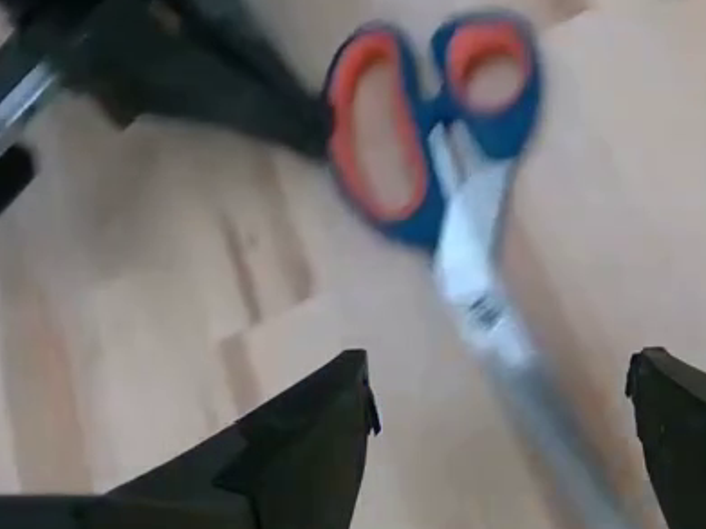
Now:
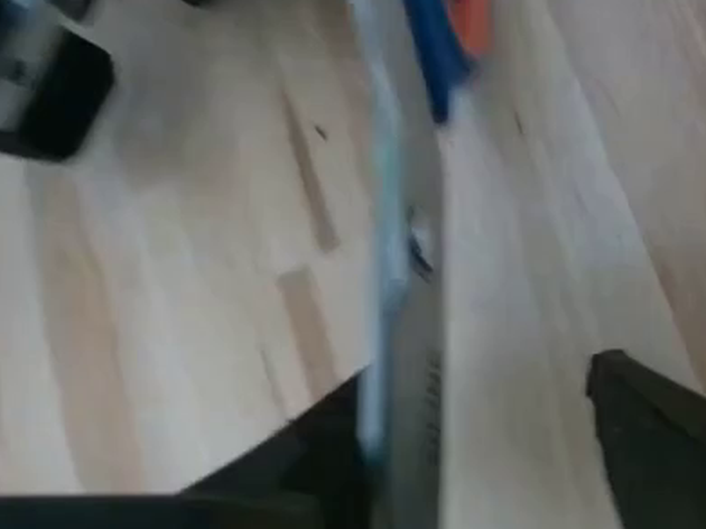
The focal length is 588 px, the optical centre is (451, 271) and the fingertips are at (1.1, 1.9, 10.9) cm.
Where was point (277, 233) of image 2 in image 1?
[214, 307]
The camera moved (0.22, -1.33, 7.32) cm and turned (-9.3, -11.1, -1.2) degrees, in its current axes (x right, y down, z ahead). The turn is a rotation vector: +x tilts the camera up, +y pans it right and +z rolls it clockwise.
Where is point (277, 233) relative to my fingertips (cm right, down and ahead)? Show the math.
Match in image 1: (214, 307)
Lens distortion: small
Without the rotation = (214, 307) rotated by (9.3, 11.1, 1.2) degrees = (338, 208)
Shift in x = 338 - 277 = 61 px
Pixels from centre = 338 - 451 = -113 px
Depth = (focal length * move right - pixels from centre * move ahead) / shift = (588 * 0.22 - (-113) * 7.32) / 61 = (129.36 - (-827.16)) / 61 = 956.52 / 61 = 15.7 cm
Right of the camera = (x - centre x) * depth / focal length = (277 - 451) * 15.7 / 588 = -4.6 cm
Down from the camera = (y - centre y) * depth / focal length = (233 - 271) * 15.7 / 588 = -1.0 cm
From the fingertips = (right, down, depth) - fingertips = (-4.6, -1.0, 15.7) - (1.1, 1.9, 10.9) = (-5.7, -2.9, 4.8) cm
Between the fingers? no
